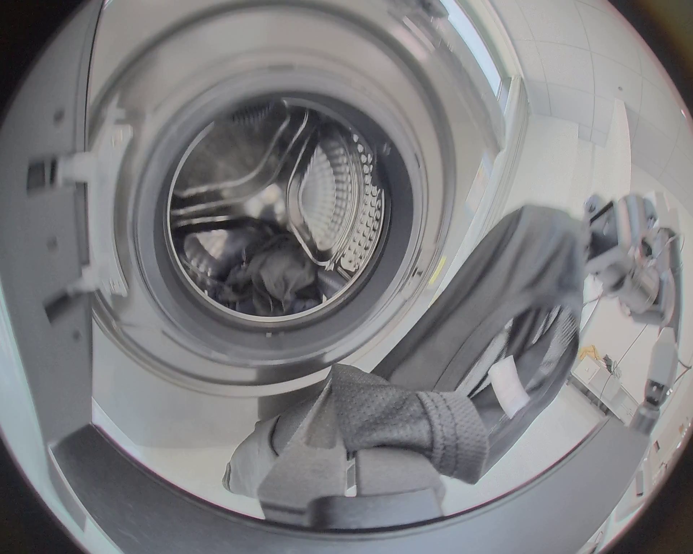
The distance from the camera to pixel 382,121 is fifteen centimetres.
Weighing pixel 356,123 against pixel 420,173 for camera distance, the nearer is pixel 356,123.
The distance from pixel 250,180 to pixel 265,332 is thirty-one centimetres.
